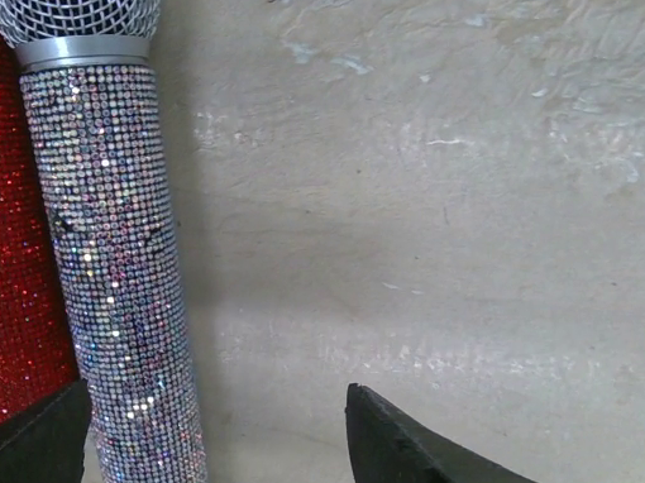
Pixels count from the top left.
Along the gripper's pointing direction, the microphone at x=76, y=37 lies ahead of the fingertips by 6.4 cm.
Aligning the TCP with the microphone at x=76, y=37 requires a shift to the left.
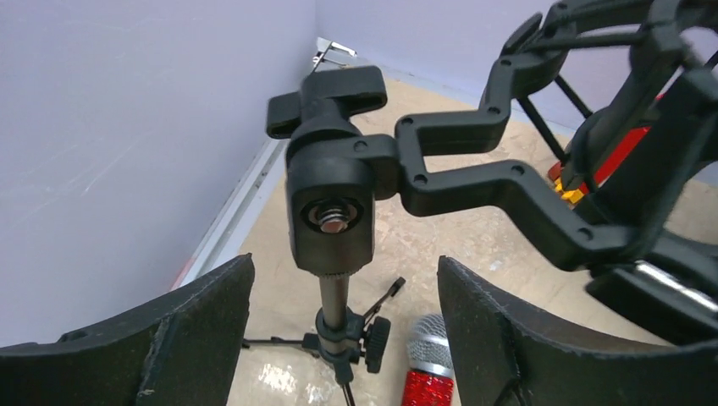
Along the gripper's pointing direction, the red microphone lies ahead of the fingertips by 0.7 cm.
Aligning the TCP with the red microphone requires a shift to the right.
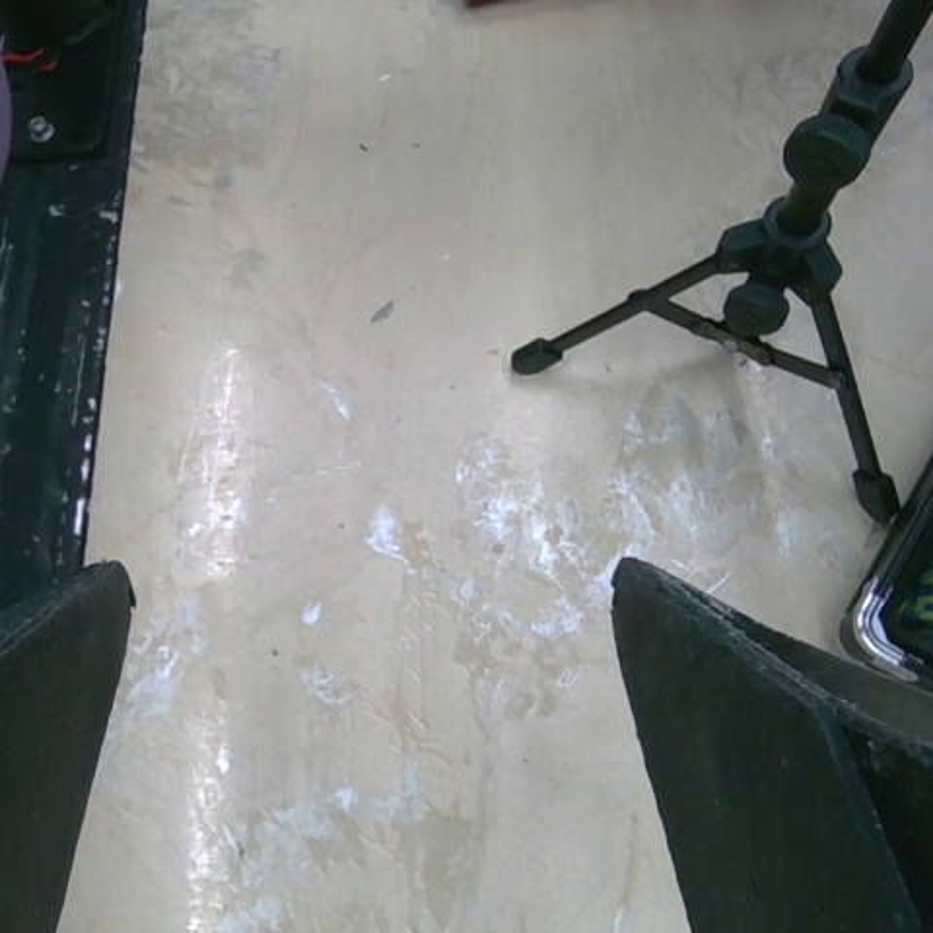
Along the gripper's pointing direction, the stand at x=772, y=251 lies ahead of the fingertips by 17.7 cm.
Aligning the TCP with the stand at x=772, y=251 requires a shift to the right.
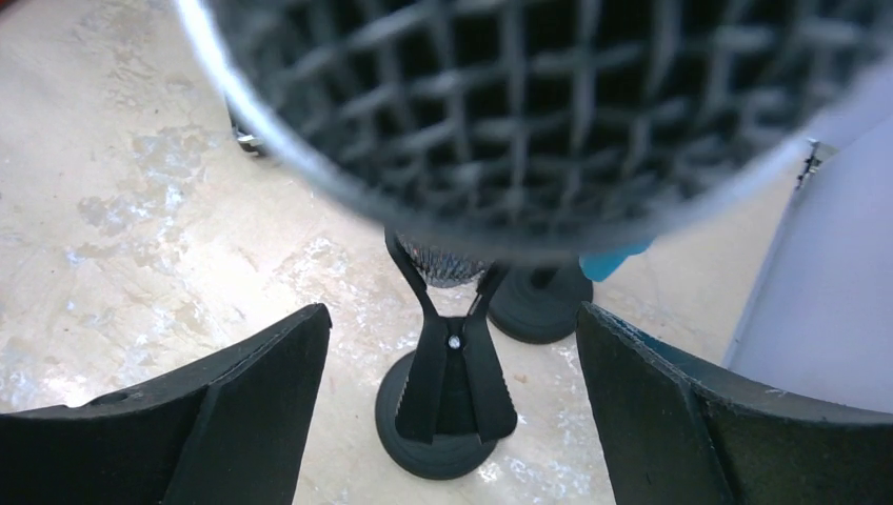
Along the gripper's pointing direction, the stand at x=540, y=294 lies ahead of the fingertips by 18.4 cm.
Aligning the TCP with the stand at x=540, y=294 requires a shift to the right.
